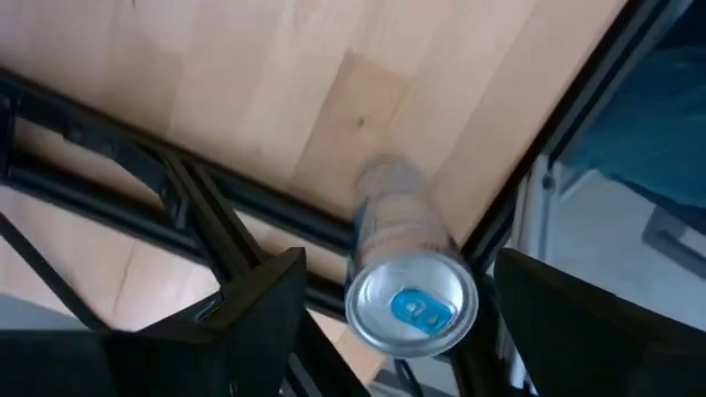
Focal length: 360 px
Which of the blue-tabbed can at <407, 279> or pixel <244, 38> is the shorter distance from the camera? Tell me briefly.
The nearer one is the blue-tabbed can at <407, 279>.

From where this photo was taken, how far away is pixel <330, 185> in cm? Tell me briefly.
Looks like 26.6 cm.

Work out which of pixel <541, 46> and pixel <581, 350> is closer to the camera. Tell me briefly.
Should be pixel <581, 350>.

Which one is deeper in the image, pixel <528, 127> or pixel <106, 246>? Tell me briefly.
Pixel <106, 246>, it's more distant.

